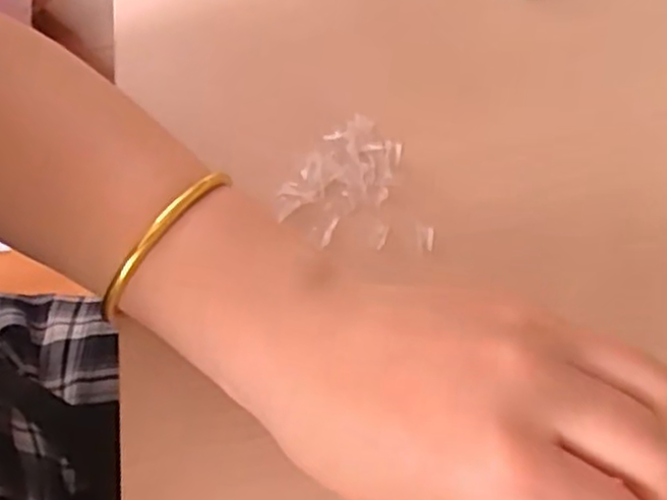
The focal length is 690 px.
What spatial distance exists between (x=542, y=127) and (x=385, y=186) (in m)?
0.08

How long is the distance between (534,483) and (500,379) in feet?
0.08

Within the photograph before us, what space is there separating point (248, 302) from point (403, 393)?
0.06 m

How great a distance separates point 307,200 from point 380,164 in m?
0.04

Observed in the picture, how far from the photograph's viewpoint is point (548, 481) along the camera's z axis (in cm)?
16.6

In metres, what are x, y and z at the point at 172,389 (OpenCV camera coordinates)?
(-0.057, 0.050, 0.265)

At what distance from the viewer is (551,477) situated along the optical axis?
0.546 ft

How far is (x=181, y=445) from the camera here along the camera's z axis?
260 mm

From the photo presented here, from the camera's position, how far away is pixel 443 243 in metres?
0.28

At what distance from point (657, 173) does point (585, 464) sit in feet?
0.49

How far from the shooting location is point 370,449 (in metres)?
0.19

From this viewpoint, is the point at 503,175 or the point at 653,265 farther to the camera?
the point at 503,175

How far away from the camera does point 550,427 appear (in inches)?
6.70

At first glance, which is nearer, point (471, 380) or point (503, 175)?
point (471, 380)

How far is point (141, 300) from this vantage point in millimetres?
241

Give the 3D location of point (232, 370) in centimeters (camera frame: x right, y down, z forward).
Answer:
(-3.0, 3.6, 22.0)

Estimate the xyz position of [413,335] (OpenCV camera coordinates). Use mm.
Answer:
(23, 24, 195)

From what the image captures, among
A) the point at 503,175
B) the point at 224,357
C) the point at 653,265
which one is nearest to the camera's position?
the point at 224,357

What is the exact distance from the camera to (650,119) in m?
0.29

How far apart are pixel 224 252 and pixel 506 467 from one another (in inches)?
4.54

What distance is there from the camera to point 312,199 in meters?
0.30

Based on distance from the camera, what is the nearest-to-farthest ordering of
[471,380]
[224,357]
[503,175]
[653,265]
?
1. [471,380]
2. [224,357]
3. [653,265]
4. [503,175]

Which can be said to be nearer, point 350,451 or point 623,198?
point 350,451
